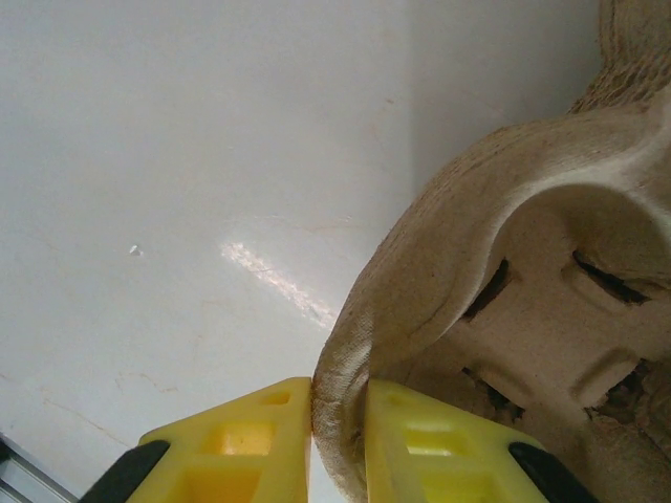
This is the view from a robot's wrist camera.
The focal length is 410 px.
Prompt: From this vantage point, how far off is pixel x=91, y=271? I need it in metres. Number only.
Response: 0.199

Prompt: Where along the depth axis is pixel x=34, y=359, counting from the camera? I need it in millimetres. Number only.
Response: 224

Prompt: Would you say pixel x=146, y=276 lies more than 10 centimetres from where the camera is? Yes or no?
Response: Yes

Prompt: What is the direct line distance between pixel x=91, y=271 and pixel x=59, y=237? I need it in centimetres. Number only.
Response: 2.3

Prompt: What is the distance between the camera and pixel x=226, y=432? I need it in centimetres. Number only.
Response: 7.1

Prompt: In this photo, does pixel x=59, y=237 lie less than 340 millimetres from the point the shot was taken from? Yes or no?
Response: Yes

